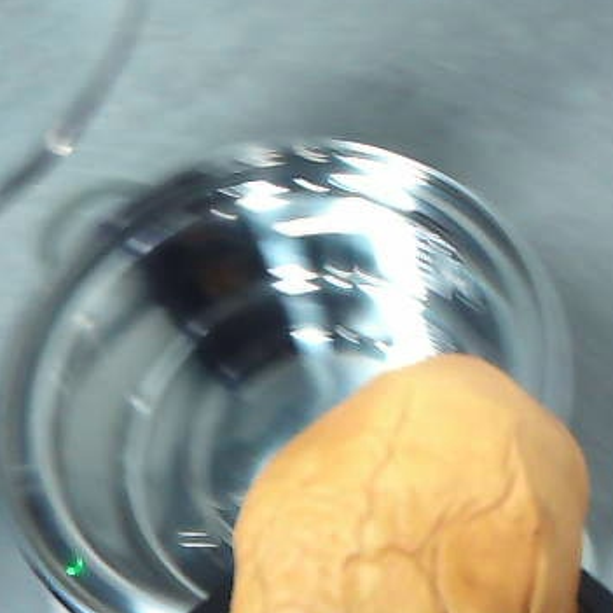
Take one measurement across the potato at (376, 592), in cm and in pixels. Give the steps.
Real span ~ 4.4 cm
Endpoints: (234, 584), (577, 605)
Apparent span = sqrt((577 - 234)**2 + (605 - 584)**2) = 344 px
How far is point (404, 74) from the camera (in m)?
0.562
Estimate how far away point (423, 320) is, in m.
0.410
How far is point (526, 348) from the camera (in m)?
0.331
